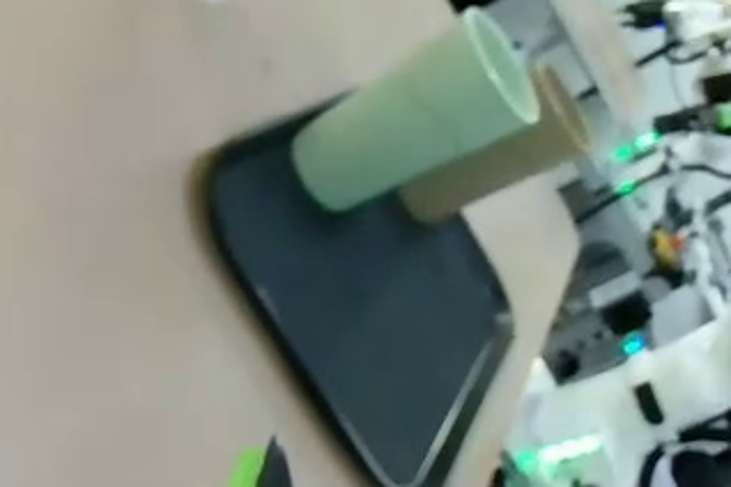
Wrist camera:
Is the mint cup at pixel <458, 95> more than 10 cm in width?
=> No
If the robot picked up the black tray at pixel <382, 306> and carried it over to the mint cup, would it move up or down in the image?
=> up
